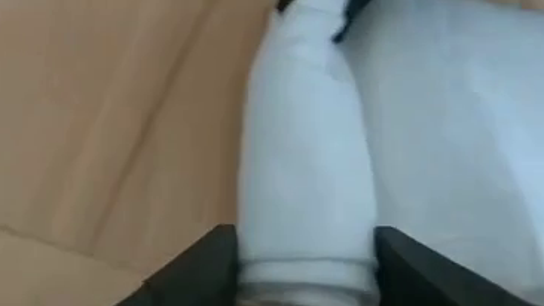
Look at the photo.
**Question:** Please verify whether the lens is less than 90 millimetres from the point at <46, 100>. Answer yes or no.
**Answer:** No

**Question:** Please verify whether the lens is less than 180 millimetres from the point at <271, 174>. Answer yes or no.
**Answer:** Yes

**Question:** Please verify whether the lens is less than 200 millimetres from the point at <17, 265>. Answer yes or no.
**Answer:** Yes

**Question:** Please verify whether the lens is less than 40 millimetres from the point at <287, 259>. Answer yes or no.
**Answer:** No

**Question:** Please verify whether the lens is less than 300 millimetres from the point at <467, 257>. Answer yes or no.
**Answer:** Yes

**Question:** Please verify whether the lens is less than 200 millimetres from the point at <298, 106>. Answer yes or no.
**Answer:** Yes

